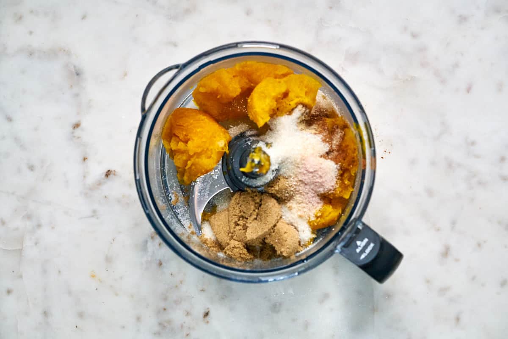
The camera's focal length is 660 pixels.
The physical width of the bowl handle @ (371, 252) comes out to 3.0 centimeters.
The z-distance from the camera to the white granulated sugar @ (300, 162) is 54.4 centimeters.
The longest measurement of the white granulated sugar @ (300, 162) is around 8.3 centimeters.
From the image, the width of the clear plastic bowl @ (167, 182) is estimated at 20.5 centimeters.
